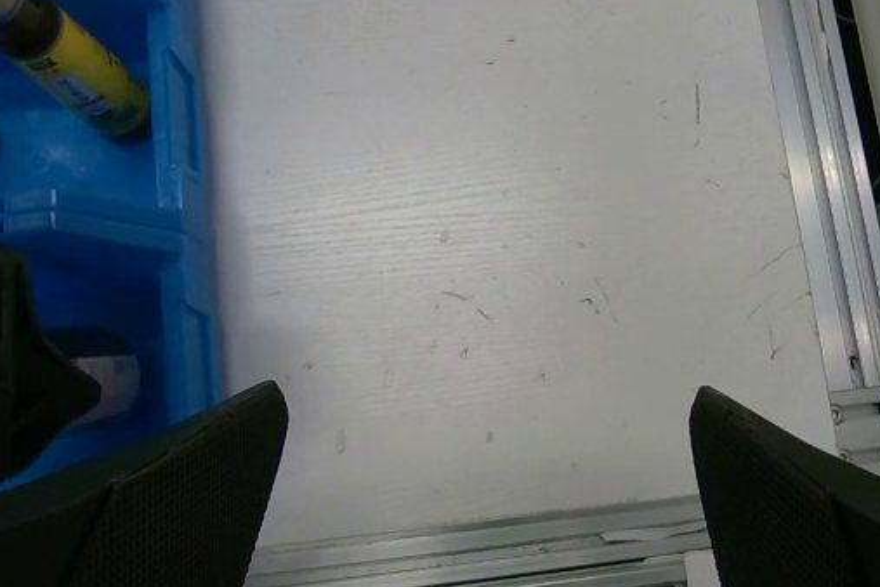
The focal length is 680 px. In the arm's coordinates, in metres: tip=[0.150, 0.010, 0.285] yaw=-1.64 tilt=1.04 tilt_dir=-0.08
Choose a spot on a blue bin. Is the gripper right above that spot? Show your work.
Blue bin: pixel (106, 216)
Where the gripper would land: (496, 421)
Offset right in the image ≈ -0.197 m
Offset up in the image ≈ 0.098 m
Image right, in the arm's axes = (cos(yaw), sin(yaw)) = (cos(-1.64), sin(-1.64)) = (-0.069, -0.998)
Image up, in the arm's axes = (-sin(yaw), cos(yaw)) = (0.998, -0.069)
Move = offset right × image right + offset up × image up = -0.197 × (-0.069, -0.998) + 0.098 × (0.998, -0.069) = (0.111, 0.190) m
Target = tip + move = (0.150, 0.010) + (0.111, 0.190) = (0.261, 0.200) m
Distance to move = √(0.111² + 0.190²) = 0.220 m
Lined up (within 0.02 m)? 0.220 ≥ 0.02, so no
